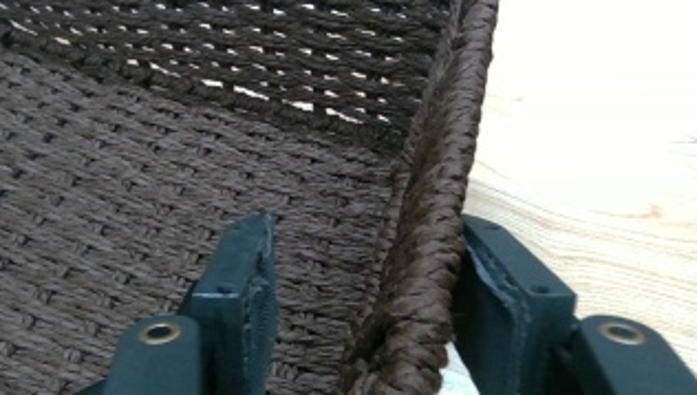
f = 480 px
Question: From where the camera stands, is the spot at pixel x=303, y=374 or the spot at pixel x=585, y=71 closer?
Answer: The spot at pixel x=303, y=374.

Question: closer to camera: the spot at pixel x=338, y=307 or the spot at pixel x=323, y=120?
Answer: The spot at pixel x=338, y=307.

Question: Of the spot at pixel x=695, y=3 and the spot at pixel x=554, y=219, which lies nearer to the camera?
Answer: The spot at pixel x=554, y=219.

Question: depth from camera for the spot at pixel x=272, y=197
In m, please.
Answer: Around 0.229m.

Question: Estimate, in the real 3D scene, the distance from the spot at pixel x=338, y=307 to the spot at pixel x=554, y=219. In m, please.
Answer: Around 0.123m.

